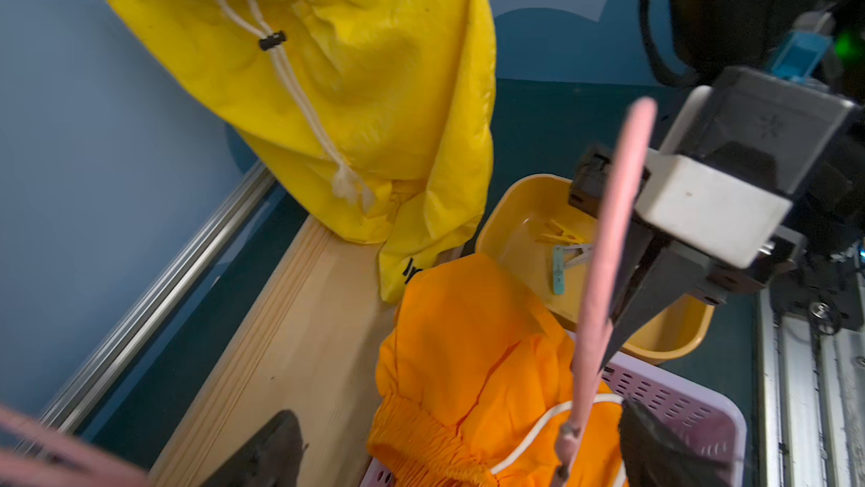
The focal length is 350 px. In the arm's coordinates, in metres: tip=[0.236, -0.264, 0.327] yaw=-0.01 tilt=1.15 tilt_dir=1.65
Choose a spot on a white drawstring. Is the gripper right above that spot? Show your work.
White drawstring: at (348, 179)
Spot straight below the gripper: (515, 476)
Offset right in the image: about -0.156 m
Offset up in the image: about 0.257 m
Image right, in the arm's axes = (cos(yaw), sin(yaw)) = (cos(-0.01), sin(-0.01)) = (1.000, -0.010)
Image up, in the arm's axes = (-sin(yaw), cos(yaw)) = (0.010, 1.000)
Move = offset right * image right + offset up * image up = -0.156 * (1.000, -0.010) + 0.257 * (0.010, 1.000) = (-0.153, 0.259) m
Goal = tip + move = (0.236, -0.264) + (-0.153, 0.259) = (0.083, -0.005) m
Length of the move = sqrt((-0.153)^2 + 0.259^2) = 0.301 m
Lined up (within 0.02 m)? 0.301 >= 0.02, so no
